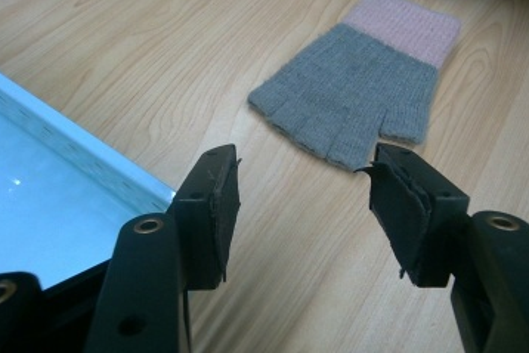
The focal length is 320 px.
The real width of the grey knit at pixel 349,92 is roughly 10.9 cm.
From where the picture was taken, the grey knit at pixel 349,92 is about 22.5 cm away.
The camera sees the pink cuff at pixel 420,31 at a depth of 24.4 cm.
